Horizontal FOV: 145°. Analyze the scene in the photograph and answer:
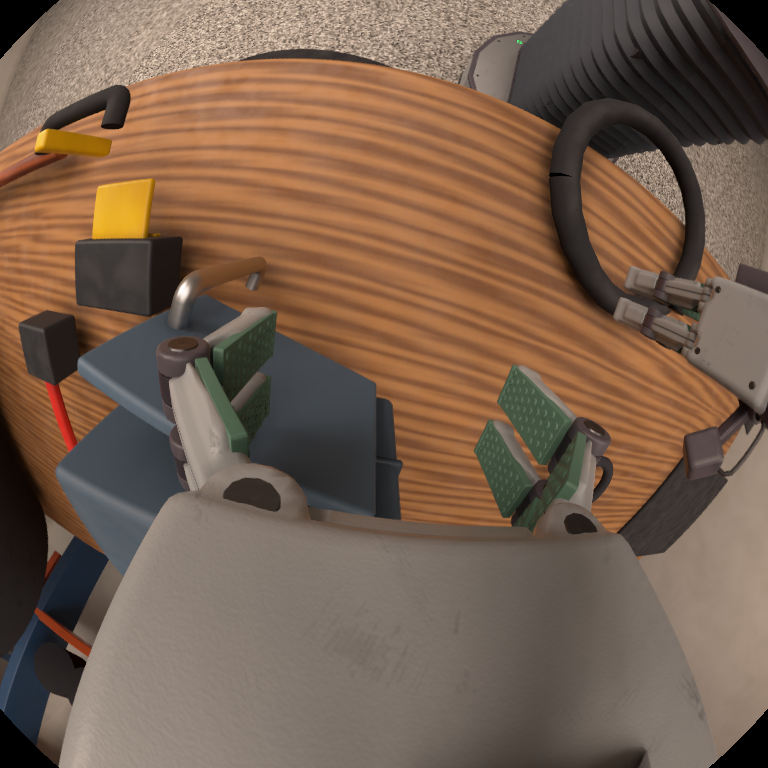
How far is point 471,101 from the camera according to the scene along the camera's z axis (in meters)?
0.22

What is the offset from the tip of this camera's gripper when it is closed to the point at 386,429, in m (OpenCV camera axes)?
(0.000, 0.031, 0.103)

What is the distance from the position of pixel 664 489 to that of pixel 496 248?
2.536 ft

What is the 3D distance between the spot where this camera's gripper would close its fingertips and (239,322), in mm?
67

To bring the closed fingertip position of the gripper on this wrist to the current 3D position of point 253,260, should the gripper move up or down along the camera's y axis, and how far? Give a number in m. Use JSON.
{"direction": "up", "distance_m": 0.120}

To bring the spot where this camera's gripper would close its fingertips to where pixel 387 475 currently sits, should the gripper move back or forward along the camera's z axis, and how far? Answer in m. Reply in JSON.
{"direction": "forward", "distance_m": 0.057}

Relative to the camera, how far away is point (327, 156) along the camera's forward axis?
253 millimetres

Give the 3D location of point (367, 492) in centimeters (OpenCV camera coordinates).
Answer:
(-0.9, 5.7, 15.2)

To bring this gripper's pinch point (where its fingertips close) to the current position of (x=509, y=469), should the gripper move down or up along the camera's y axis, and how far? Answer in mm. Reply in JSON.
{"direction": "down", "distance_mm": 31}

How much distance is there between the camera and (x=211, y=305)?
0.717ft

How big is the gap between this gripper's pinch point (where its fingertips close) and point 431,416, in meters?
0.28

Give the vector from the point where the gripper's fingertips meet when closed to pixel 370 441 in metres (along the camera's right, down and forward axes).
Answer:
(-0.010, 0.033, 0.063)

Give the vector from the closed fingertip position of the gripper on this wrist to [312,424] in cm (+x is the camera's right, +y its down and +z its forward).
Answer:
(-4.4, 2.0, 4.5)

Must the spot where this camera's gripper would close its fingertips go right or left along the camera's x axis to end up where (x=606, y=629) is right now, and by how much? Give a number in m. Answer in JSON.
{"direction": "right", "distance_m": 0.028}

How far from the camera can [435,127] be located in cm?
23.8

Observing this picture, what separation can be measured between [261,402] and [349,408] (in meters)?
0.10

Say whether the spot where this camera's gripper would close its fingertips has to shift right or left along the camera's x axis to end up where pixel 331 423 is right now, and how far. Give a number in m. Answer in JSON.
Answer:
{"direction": "left", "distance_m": 0.034}

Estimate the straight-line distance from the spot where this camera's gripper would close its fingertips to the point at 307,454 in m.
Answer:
0.06

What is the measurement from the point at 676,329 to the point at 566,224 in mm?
189

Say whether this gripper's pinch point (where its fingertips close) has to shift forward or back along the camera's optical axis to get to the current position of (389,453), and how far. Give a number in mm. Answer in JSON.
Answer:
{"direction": "forward", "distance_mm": 78}
